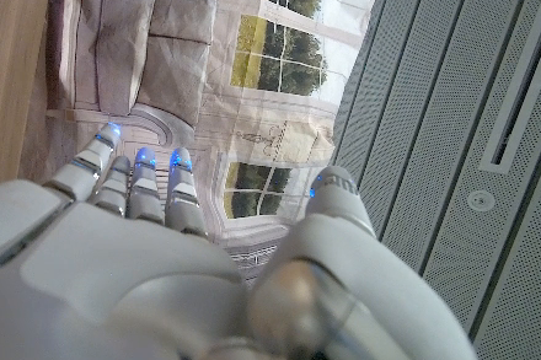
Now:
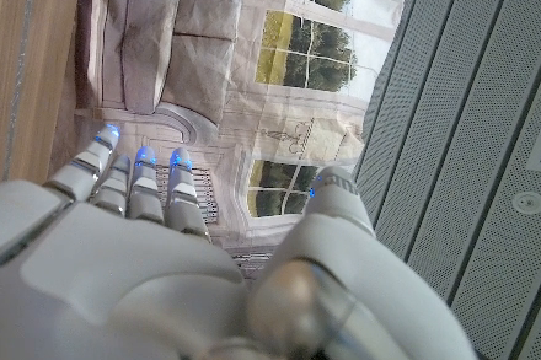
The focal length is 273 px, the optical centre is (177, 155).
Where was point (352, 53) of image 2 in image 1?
[322, 58]
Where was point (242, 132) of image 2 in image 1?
[218, 134]
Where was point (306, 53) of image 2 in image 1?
[280, 58]
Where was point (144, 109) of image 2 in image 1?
[119, 111]
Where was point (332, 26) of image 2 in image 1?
[304, 32]
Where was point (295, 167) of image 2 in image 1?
[270, 169]
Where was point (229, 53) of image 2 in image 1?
[204, 56]
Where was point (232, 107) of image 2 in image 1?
[208, 109]
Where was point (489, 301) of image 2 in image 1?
[448, 293]
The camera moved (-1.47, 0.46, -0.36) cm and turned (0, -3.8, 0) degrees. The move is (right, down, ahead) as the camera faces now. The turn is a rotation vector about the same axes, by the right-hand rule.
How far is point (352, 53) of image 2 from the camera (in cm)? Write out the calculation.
In image 1: (322, 58)
Lens distortion: small, but non-square pixels can throw off triangulation
Depth by eye ≈ 69.2 cm
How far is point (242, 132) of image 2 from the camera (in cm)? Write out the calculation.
In image 1: (218, 134)
Lens distortion: small
Without the rotation = (218, 134) rotated by (0, 3.8, 0) degrees = (237, 134)
Parallax in x = 237 − 242 = -5 px, too small to triangulate
Depth by eye ≈ 71.2 cm
